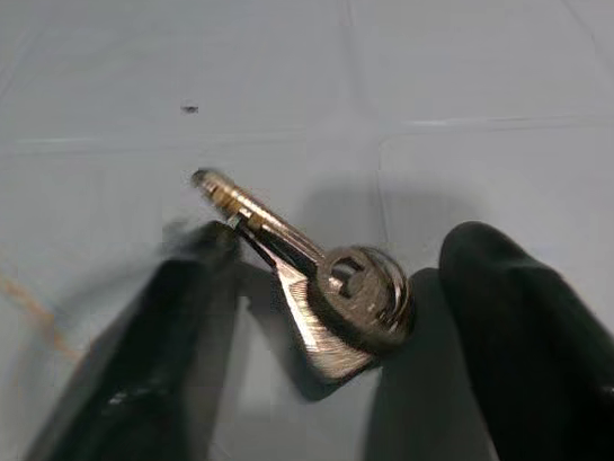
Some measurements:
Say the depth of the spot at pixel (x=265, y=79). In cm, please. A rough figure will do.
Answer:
I'd estimate 15 cm.
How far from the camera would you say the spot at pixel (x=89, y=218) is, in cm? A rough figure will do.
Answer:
Roughly 11 cm from the viewpoint.
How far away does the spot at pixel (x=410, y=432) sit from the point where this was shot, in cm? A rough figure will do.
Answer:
About 8 cm from the camera.
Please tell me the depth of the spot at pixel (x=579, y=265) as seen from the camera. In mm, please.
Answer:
Somewhere near 112 mm.
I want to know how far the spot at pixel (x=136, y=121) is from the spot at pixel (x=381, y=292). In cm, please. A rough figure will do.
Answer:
Somewhere around 8 cm.
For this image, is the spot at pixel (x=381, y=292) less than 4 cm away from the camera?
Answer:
No
